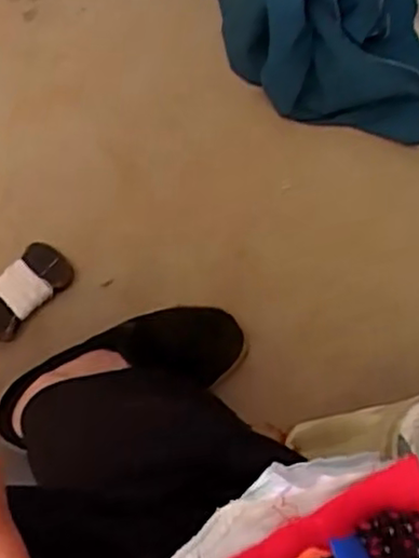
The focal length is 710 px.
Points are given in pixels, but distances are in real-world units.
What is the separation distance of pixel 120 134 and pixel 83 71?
98mm

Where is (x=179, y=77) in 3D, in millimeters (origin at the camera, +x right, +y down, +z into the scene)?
(-33, -226, 784)

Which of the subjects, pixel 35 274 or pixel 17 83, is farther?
pixel 17 83

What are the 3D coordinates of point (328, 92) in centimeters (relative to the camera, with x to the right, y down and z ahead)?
(12.7, -19.8, 74.0)

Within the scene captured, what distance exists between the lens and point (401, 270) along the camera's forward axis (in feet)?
2.31

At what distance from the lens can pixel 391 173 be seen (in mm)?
730

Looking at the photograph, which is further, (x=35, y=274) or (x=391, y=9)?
(x=391, y=9)

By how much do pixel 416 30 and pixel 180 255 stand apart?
1.243 ft

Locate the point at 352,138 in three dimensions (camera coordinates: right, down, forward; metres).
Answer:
(0.154, -0.151, 0.751)

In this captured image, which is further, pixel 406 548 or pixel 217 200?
pixel 217 200

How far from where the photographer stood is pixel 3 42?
78.2 cm

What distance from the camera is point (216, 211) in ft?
2.36

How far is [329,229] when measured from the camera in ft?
2.34

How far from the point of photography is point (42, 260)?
701 millimetres

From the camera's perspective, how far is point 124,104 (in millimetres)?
782

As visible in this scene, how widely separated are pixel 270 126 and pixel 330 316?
0.709ft

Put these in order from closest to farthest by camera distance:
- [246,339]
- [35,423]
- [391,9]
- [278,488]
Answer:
[278,488] < [35,423] < [246,339] < [391,9]

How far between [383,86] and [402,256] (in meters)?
0.18

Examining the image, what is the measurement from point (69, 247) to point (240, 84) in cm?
26.1

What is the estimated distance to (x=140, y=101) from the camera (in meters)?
0.78

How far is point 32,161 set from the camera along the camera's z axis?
0.76 m

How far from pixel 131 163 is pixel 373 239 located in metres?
0.26

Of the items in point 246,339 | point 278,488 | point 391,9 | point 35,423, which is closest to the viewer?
point 278,488
